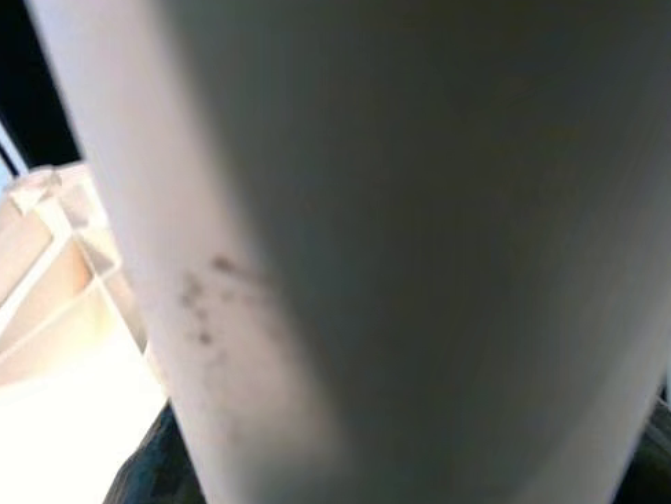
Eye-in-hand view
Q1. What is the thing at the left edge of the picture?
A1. A cream-coloured ribbed piece

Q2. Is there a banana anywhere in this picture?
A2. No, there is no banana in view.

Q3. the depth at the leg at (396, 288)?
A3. 5.4 cm

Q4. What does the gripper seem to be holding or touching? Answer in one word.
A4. Leg

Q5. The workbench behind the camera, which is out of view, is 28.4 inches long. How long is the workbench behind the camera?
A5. 28.4 inches

